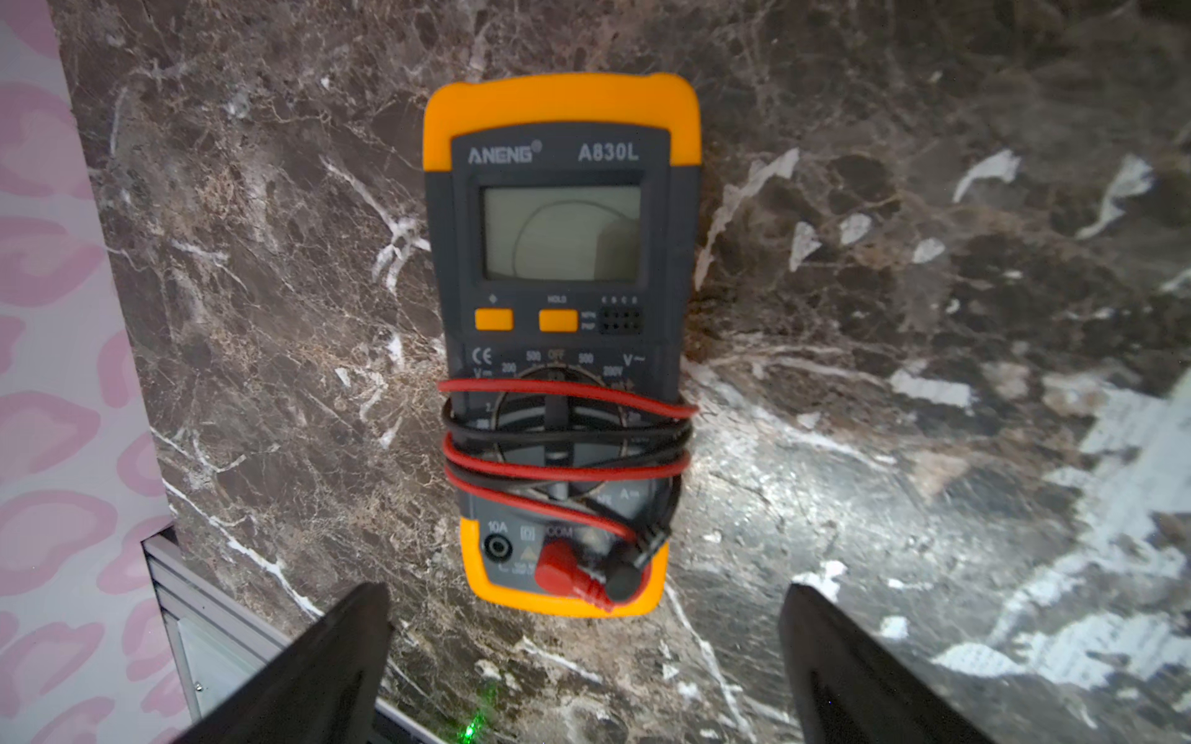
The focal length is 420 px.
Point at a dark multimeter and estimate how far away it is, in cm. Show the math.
Location: (560, 161)
Opposite edges: (562, 74), (562, 614)
Span in the image = 614 - 74 = 540 px
Real span ≈ 13.6 cm
Distance = focal length × real span / span in the image = 420 × 13.6 / 540 = 10.6 cm
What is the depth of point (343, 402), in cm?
21.0
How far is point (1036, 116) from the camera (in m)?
0.093
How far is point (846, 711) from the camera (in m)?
0.076
